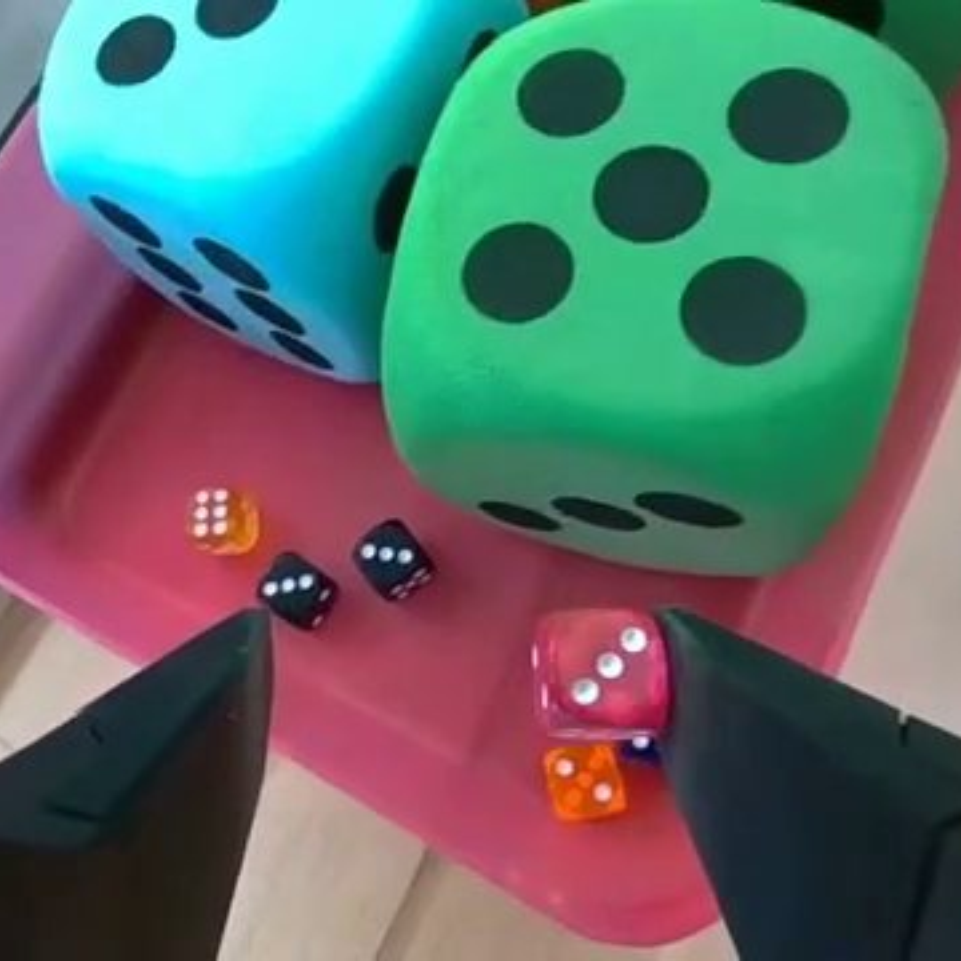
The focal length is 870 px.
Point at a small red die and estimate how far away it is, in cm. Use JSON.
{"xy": [599, 655], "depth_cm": 10.2}
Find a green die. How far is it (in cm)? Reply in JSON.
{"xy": [671, 217], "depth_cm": 12.6}
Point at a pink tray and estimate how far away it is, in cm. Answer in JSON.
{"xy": [46, 404], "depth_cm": 22.2}
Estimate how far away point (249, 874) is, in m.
0.19
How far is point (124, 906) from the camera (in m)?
0.06
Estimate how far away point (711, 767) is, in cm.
8.9
